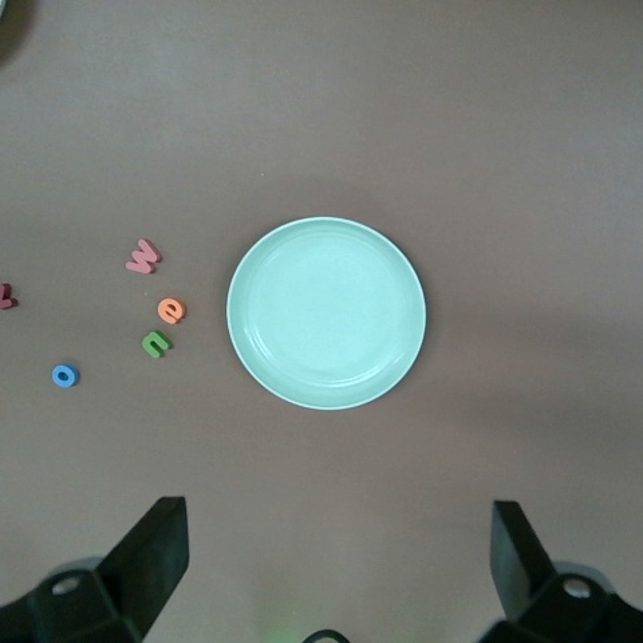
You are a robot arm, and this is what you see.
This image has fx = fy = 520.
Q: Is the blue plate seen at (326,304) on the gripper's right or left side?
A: The blue plate seen at (326,304)? left.
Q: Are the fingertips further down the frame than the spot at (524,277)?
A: Yes.
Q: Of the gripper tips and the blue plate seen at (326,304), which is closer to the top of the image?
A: The blue plate seen at (326,304) is nearer the top of the image than the gripper tips.
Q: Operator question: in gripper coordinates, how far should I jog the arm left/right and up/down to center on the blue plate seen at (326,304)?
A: It's 1.5 inches left and 1.4 inches up in the gripper's frame.
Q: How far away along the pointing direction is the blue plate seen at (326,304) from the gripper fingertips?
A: 14.9 inches ahead.
